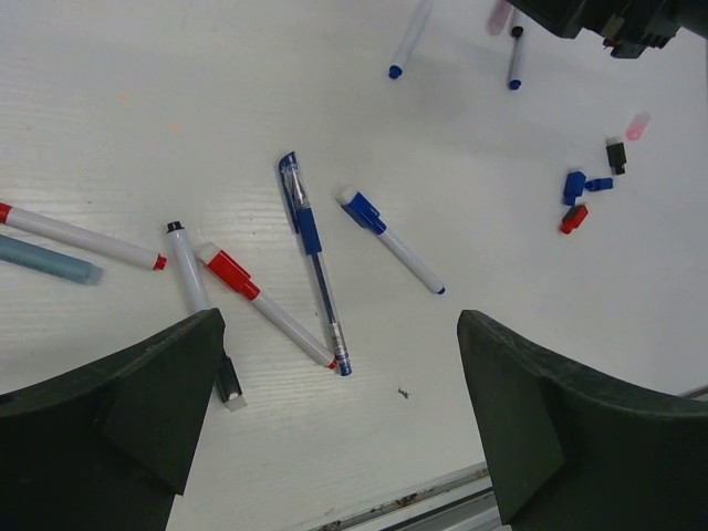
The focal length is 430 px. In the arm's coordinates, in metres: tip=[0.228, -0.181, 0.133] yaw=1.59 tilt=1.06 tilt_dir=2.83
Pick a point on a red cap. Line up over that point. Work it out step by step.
Red cap: pixel (222, 264)
Going straight down, the gripper lands at: (241, 312)
Offset right in the picture ≈ -0.013 m
Offset up in the picture ≈ 0.027 m
Picture right, in the arm's axes = (cos(yaw), sin(yaw)) = (cos(1.59), sin(1.59)) = (-0.019, 1.000)
Picture up, in the arm's axes = (-sin(yaw), cos(yaw)) = (-1.000, -0.019)
Move = offset right * picture right + offset up * picture up = -0.013 * (-0.019, 1.000) + 0.027 * (-1.000, -0.019) = (-0.027, -0.014) m
New position = tip + move = (0.228, -0.181) + (-0.027, -0.014) = (0.201, -0.195) m
Length of the move = sqrt((-0.027)^2 + (-0.014)^2) = 0.030 m
Lined up to begin with (within 0.02 m)? 0.030 >= 0.02, so no
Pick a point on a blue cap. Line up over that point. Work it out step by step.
Blue cap: pixel (352, 201)
Going straight down, the gripper lands at: (241, 312)
Offset right in the picture ≈ 0.069 m
Offset up in the picture ≈ 0.073 m
Picture right, in the arm's axes = (cos(yaw), sin(yaw)) = (cos(1.59), sin(1.59)) = (-0.019, 1.000)
Picture up, in the arm's axes = (-sin(yaw), cos(yaw)) = (-1.000, -0.019)
Move = offset right * picture right + offset up * picture up = 0.069 * (-0.019, 1.000) + 0.073 * (-1.000, -0.019) = (-0.074, 0.068) m
New position = tip + move = (0.228, -0.181) + (-0.074, 0.068) = (0.154, -0.113) m
Length of the move = sqrt((-0.074)^2 + 0.068^2) = 0.100 m
Lined up to begin with (within 0.02 m)? 0.100 >= 0.02, so no
